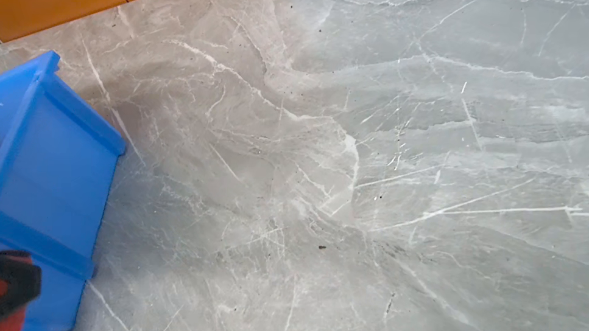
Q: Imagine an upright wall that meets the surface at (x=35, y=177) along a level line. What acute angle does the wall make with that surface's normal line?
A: 85 deg
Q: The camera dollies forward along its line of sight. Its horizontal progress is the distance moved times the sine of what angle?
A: 42 deg
